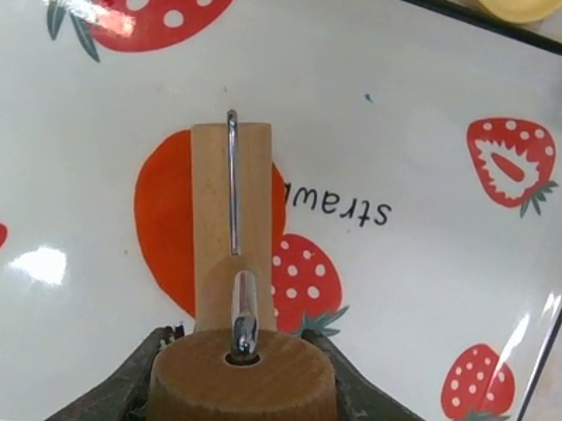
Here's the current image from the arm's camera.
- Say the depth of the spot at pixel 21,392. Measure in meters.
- 0.287 meters
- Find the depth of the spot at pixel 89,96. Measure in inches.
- 10.4 inches
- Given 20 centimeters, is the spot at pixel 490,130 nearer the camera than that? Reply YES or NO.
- NO
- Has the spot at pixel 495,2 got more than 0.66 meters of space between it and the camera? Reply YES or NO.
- NO
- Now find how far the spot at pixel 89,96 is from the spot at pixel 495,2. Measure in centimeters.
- 20.0 centimeters
